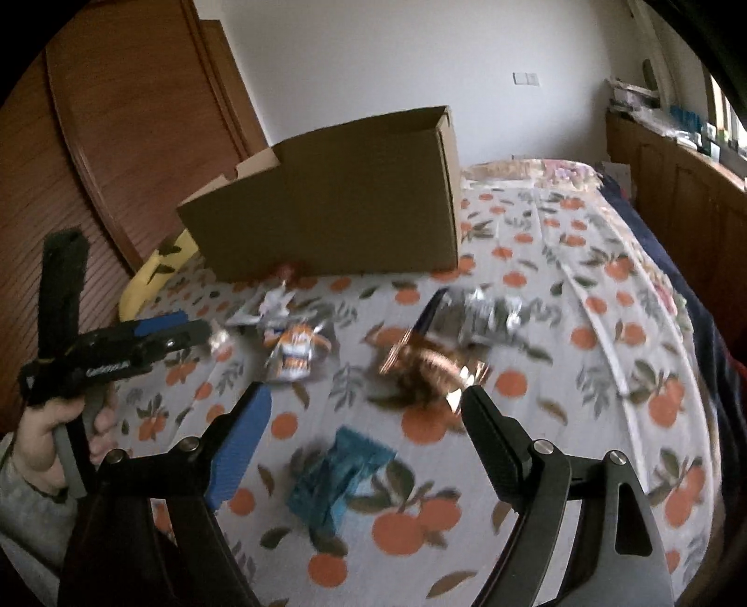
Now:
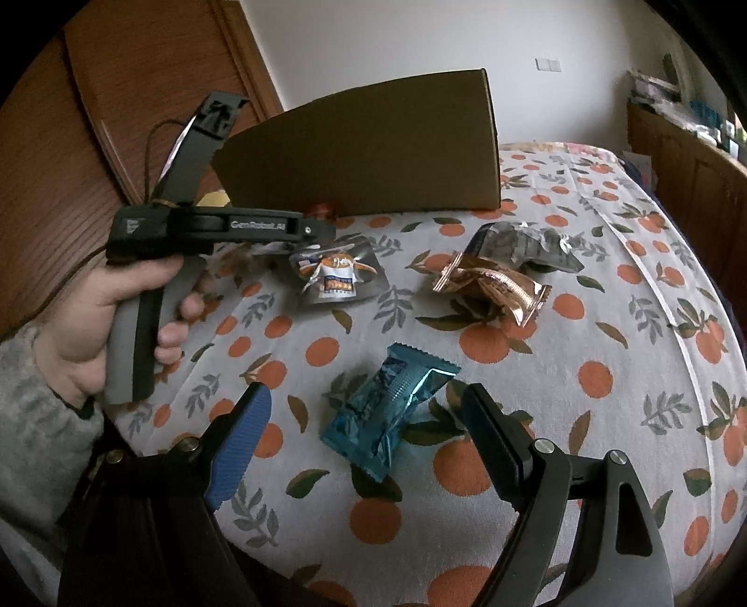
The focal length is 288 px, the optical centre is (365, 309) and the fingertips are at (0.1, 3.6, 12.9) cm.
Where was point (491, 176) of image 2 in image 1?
[447, 240]
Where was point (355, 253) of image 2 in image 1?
[315, 323]
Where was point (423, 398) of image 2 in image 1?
[362, 480]
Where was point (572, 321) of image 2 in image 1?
[512, 400]
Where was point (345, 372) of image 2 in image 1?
[302, 447]
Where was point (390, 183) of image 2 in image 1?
[349, 247]
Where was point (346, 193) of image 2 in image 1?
[309, 252]
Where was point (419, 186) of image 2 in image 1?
[377, 250]
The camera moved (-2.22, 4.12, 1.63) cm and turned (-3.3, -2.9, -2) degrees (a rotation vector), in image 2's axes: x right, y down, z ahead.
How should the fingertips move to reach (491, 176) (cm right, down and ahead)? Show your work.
Same point in image 1: (447, 240)
Lens distortion: too large to triangulate
Depth ≈ 20.0 cm
Right of the camera ≈ 10.3 cm
Down from the camera ≈ -10.9 cm
From the fingertips = (right, down, depth) − fingertips = (10.3, -10.9, 20.0) − (0.1, 3.6, 12.9) = (10.2, -14.5, 7.1) cm
Between the fingers? no
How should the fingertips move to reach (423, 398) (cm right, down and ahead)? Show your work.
Same point in image 1: (362, 480)
Lens distortion: too large to triangulate
Depth ≈ 11.7 cm
Right of the camera ≈ 2.5 cm
Down from the camera ≈ 3.8 cm
From the fingertips = (right, down, depth) − fingertips = (2.5, 3.8, 11.7) − (0.1, 3.6, 12.9) = (2.4, 0.2, -1.2) cm
Between the fingers? maybe
